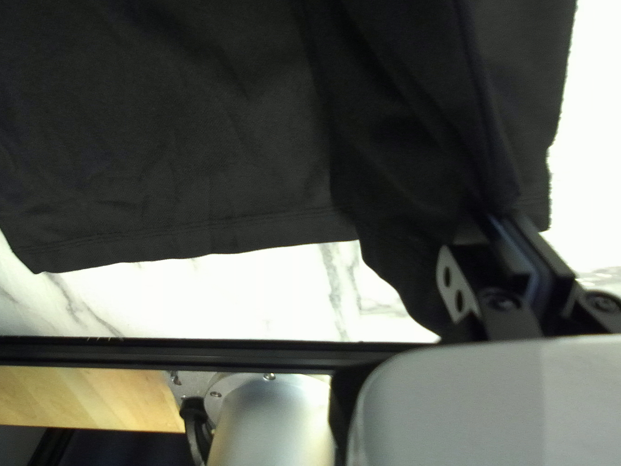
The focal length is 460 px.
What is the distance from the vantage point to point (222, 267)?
0.29 metres

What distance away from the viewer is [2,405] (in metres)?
0.46

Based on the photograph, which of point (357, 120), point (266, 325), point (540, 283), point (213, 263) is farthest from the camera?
point (266, 325)

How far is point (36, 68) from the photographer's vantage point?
214mm

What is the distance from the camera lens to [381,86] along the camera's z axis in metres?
0.18

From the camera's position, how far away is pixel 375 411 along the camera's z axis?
6.9 cm

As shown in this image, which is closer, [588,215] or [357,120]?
[357,120]

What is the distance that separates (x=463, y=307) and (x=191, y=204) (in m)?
0.17

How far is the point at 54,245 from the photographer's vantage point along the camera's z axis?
0.931 feet

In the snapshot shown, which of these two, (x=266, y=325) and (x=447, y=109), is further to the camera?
(x=266, y=325)

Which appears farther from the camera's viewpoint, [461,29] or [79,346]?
[79,346]

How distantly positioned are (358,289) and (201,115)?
142 mm

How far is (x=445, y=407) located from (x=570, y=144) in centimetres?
19.4

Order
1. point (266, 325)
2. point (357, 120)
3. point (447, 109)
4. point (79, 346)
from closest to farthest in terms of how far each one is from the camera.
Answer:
1. point (447, 109)
2. point (357, 120)
3. point (266, 325)
4. point (79, 346)

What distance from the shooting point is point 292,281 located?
11.58 inches

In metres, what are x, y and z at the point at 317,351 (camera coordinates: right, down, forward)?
(0.005, 0.086, 0.337)

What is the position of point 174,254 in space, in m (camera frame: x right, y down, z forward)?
(-0.083, 0.013, 0.283)

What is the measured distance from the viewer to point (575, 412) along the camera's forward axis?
6.6cm

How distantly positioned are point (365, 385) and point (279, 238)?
19.5 centimetres

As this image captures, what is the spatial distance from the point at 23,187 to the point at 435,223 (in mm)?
226

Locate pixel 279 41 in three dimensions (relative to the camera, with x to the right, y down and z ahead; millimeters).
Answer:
(-13, -81, 199)

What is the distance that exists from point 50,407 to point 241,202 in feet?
1.13

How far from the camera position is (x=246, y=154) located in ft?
0.77
